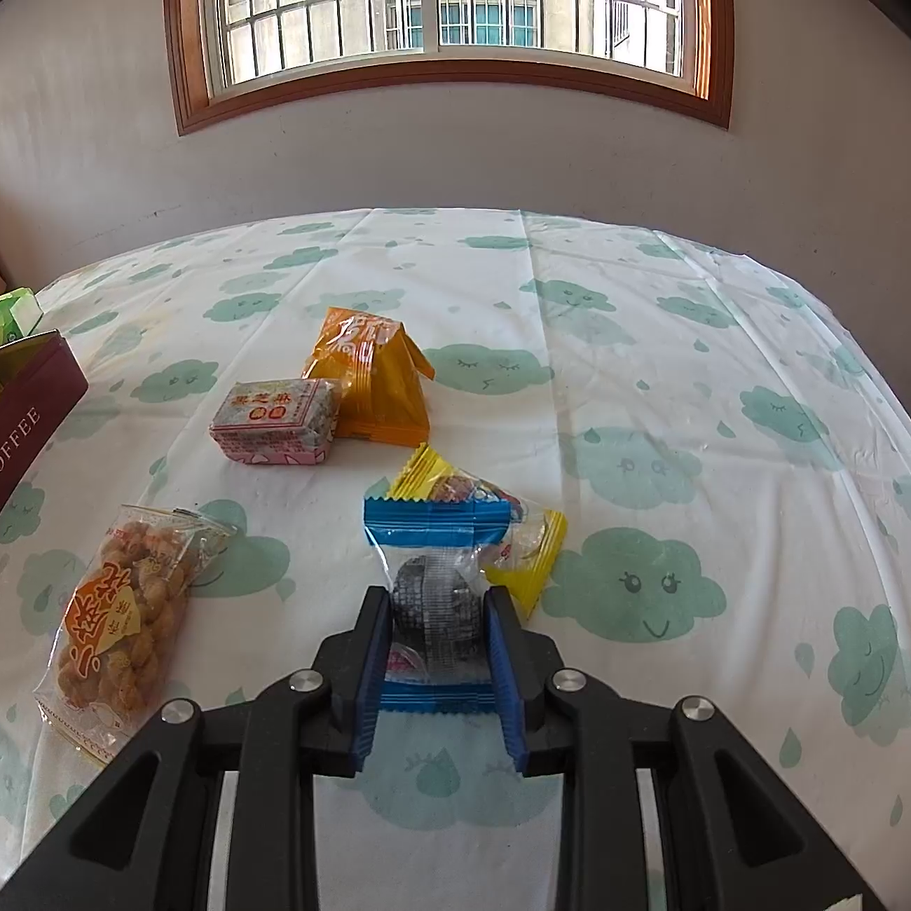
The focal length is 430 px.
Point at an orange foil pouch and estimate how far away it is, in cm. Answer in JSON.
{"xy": [378, 365], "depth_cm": 17.1}
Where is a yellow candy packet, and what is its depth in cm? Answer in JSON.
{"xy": [518, 564], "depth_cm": 12.9}
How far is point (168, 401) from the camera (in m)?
0.211
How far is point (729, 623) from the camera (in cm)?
11.9
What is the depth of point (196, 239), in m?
0.468
